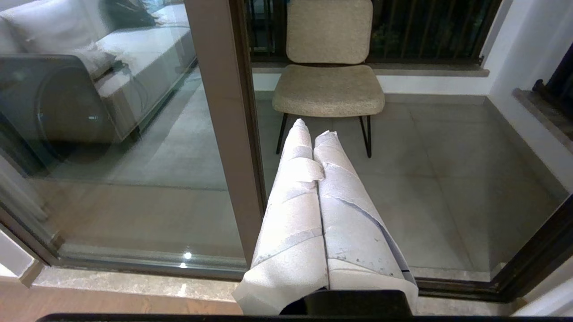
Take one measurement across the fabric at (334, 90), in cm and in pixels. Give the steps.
Physical size ≈ 63.3 cm
Edge pixels: (275, 90), (382, 91)
Size in pixels = √((382 - 275)² + (91 - 90)²) = 107 px
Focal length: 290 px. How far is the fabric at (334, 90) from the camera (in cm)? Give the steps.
Distance = focal length × physical size / size in pixels = 290 × 63.3 / 107 = 171.6 cm
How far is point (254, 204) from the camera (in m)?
0.895
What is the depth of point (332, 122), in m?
2.166
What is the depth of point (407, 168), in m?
1.816
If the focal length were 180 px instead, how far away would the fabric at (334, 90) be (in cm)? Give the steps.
Distance = focal length × physical size / size in pixels = 180 × 63.3 / 107 = 106.5 cm
